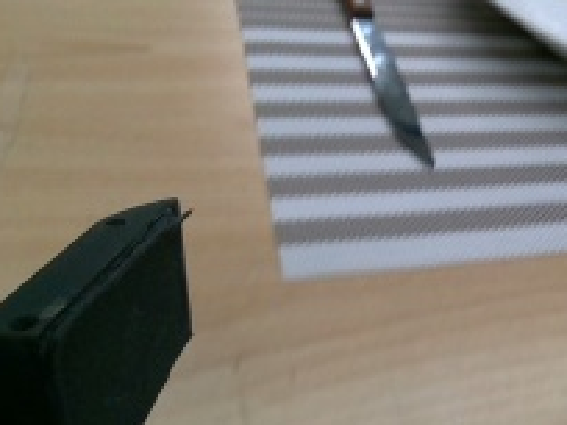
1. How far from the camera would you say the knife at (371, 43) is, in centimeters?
30.6 cm
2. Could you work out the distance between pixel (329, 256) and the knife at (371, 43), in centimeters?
13.9 cm
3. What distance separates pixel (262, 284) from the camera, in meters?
0.208 m
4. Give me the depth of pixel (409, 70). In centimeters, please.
29.6 cm
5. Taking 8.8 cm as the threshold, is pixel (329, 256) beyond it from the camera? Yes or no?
Yes
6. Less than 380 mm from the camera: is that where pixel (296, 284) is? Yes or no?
Yes
